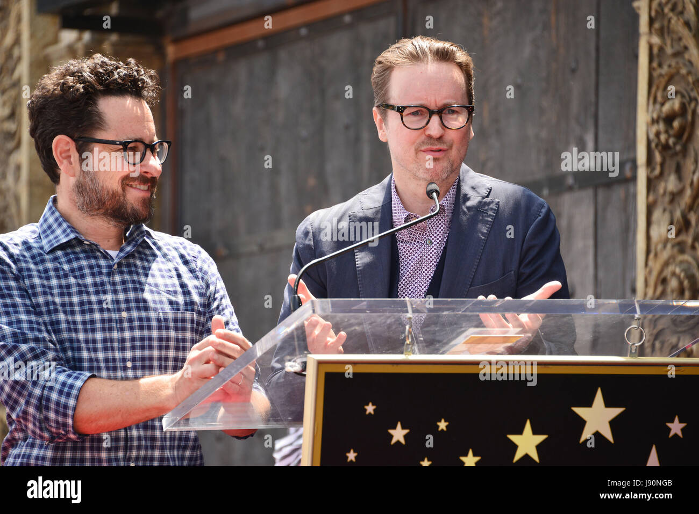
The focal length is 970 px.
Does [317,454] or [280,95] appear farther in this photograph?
[280,95]

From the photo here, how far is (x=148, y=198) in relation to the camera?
302cm

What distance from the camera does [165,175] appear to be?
6.58 meters

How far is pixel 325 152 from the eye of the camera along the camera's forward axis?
226 inches

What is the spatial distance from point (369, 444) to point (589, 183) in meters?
2.86

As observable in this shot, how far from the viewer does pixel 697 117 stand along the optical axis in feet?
12.5

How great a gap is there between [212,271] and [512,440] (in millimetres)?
1435

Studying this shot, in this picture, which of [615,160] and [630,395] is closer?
[630,395]

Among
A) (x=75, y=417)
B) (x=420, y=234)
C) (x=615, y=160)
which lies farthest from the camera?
(x=615, y=160)

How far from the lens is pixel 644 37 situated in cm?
388

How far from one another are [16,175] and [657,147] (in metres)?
4.08

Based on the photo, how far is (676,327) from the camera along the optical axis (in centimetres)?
211

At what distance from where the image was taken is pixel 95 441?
278 cm

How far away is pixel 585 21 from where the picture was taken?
4492 millimetres

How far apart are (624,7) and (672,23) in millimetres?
557

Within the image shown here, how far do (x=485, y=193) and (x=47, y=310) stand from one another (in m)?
1.40

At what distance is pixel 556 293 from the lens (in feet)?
9.18

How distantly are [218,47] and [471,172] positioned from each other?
11.4 ft

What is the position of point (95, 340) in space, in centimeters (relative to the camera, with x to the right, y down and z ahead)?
(-74, 24, 282)

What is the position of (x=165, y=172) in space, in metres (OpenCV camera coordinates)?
(-1.24, -0.57, 6.58)

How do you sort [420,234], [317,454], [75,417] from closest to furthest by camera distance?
1. [317,454]
2. [75,417]
3. [420,234]

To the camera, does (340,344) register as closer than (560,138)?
Yes
